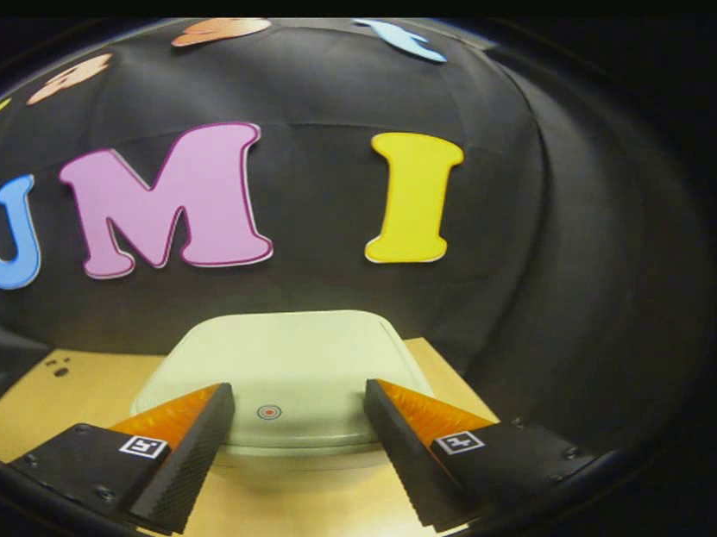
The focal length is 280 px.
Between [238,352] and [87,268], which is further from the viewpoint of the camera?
[87,268]

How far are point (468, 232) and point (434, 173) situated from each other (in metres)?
0.16

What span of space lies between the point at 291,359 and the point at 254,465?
0.342 feet

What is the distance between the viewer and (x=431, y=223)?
0.50 metres

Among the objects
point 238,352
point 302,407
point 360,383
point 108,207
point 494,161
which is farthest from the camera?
point 494,161

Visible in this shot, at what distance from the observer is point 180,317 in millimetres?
463

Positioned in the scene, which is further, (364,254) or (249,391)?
(364,254)

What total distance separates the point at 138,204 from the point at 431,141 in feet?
1.67

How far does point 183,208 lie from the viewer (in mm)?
355

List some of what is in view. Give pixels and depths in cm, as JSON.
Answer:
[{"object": "pale closed lid", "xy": [282, 364], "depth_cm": 19.8}]

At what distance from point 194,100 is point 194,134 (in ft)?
0.24

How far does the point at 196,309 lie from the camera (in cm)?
46.1

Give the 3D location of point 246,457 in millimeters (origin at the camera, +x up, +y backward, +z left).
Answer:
(-124, -111, 57)

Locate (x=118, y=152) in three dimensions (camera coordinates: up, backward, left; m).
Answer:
(0.232, -0.270, 0.362)

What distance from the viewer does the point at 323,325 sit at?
10.83 inches

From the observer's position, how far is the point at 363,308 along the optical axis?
0.56 meters

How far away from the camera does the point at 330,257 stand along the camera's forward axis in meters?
0.48

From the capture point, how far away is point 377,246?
495 millimetres
